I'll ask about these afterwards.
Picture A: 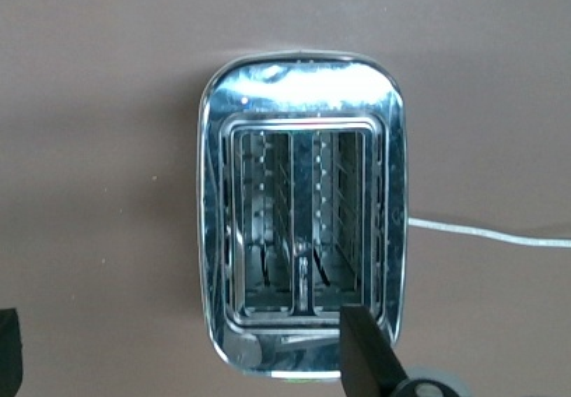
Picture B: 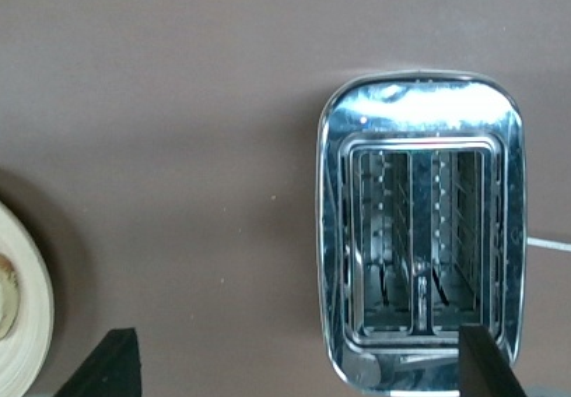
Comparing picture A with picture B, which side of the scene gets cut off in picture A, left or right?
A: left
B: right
A

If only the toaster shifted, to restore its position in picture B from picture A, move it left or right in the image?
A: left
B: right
B

